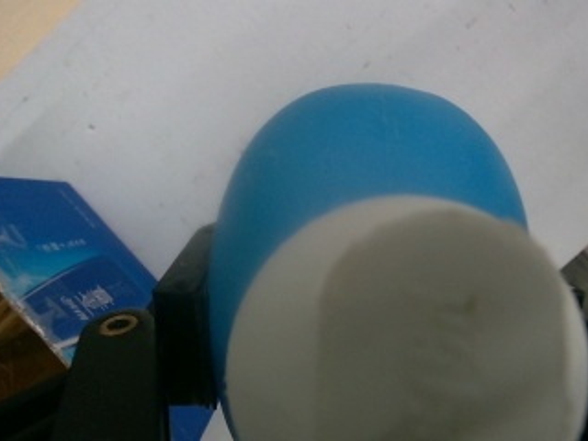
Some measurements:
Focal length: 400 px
Operator: How much further from the lens than the point at <147, 372> is the point at <15, 342> (millimeters)? Just the number.
Robot: 267
Operator: How far from the camera would you say the point at <131, 43> is (millimeters)? Just the number.
Robot: 387
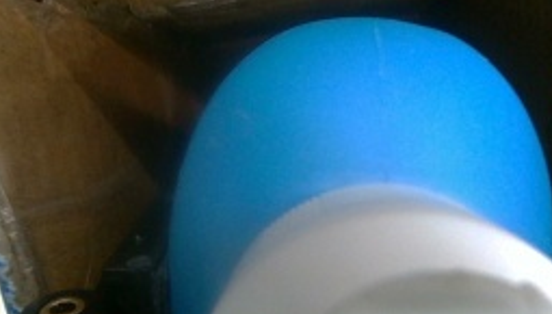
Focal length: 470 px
Operator: How much further from the lens than the point at <14, 159> is the point at <507, 63> (millimeters)? Just the number.
Robot: 58
Operator: How far from the camera would you say the point at <146, 18> is (millimeters)? Just the number.
Robot: 117
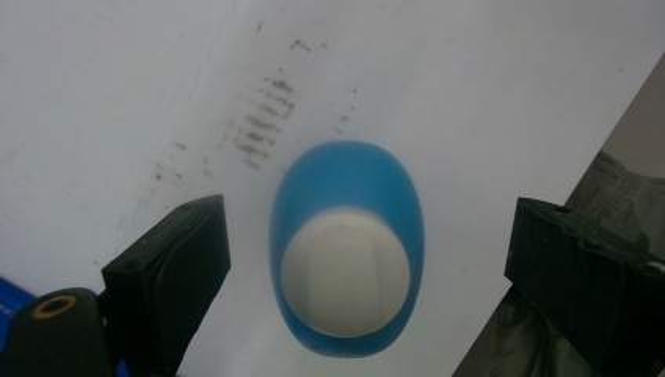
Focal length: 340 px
Operator: How far from the camera would you say the point at <579, 142> is (millimeters)? Just the number.
Robot: 261
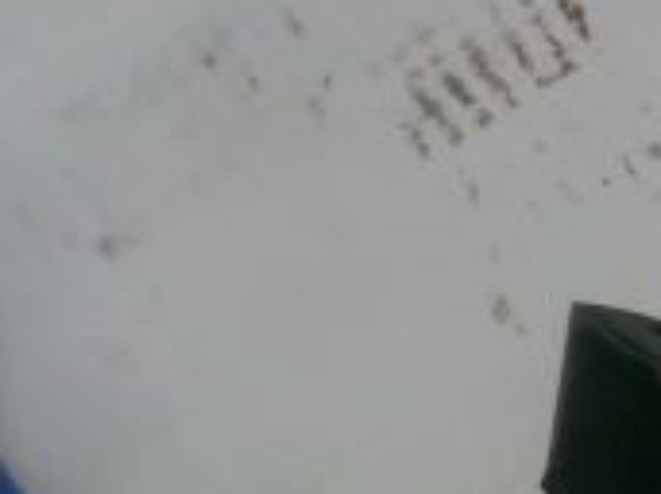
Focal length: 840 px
Operator: How far from the camera would you say the point at <442, 152> is (millimeters)? Just the number.
Robot: 308
